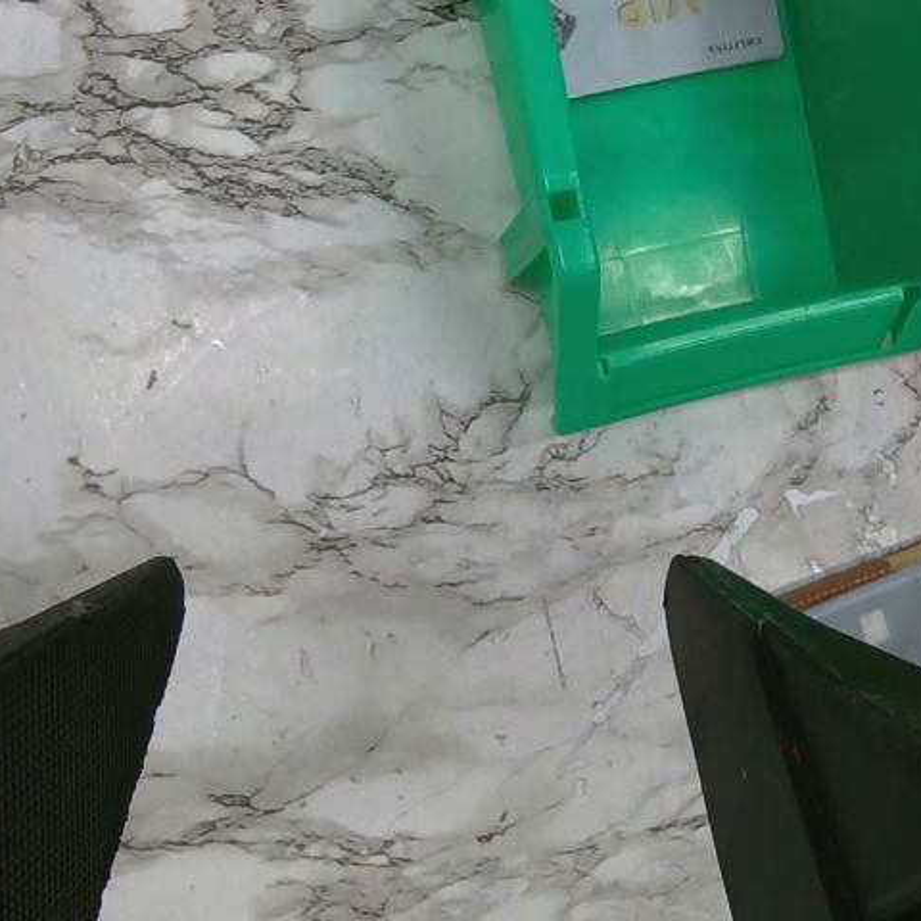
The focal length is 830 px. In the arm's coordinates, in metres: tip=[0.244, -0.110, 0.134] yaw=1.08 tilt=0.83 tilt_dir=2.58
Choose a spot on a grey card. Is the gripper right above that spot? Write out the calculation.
Grey card: at (634, 43)
Where the gripper would land: (408, 510)
Gap right in the image ≈ 0.072 m
Gap up in the image ≈ 0.148 m
Image right, in the arm's axes = (cos(yaw), sin(yaw)) = (cos(1.08), sin(1.08)) = (0.471, 0.882)
Image up, in the arm's axes = (-sin(yaw), cos(yaw)) = (-0.882, 0.471)
Move = gap right · image right + gap up · image up = 0.072 · (0.471, 0.882) + 0.148 · (-0.882, 0.471) = (-0.097, 0.133) m
New position = tip + move = (0.244, -0.110) + (-0.097, 0.133) = (0.147, 0.023) m
Distance to move = √((-0.097)² + 0.133²) = 0.165 m
Lined up (within 0.02 m)? 0.165 ≥ 0.02, so no
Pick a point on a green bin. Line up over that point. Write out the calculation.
Green bin: at (770, 200)
Where the gripper would land: (408, 510)
Gap right in the image ≈ 0.119 m
Gap up in the image ≈ 0.101 m
Image right, in the arm's axes = (cos(yaw), sin(yaw)) = (cos(1.08), sin(1.08)) = (0.471, 0.882)
Image up, in the arm's axes = (-sin(yaw), cos(yaw)) = (-0.882, 0.471)
Move = gap right · image right + gap up · image up = 0.119 · (0.471, 0.882) + 0.101 · (-0.882, 0.471) = (-0.033, 0.153) m
New position = tip + move = (0.244, -0.110) + (-0.033, 0.153) = (0.211, 0.043) m
Distance to move = √((-0.033)² + 0.153²) = 0.157 m
Already lined up (within 0.02 m)? 0.157 ≥ 0.02, so no
